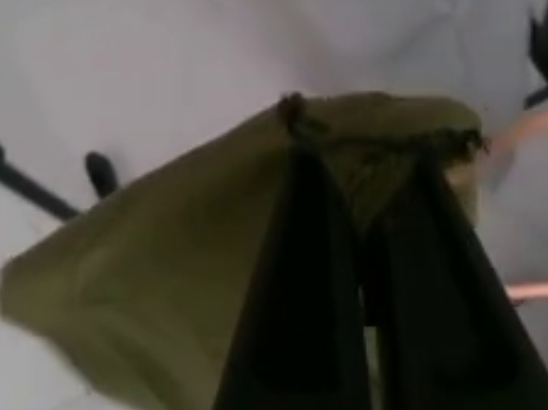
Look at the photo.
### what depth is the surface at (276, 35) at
Roughly 1.36 m.

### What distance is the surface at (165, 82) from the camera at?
Estimated at 1.37 m.

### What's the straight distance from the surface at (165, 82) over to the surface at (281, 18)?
Straight line: 0.23 m.

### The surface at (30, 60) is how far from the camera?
1.42 m or so.

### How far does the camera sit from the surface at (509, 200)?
About 1.22 m.

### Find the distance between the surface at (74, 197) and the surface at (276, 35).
Estimated: 0.44 m.

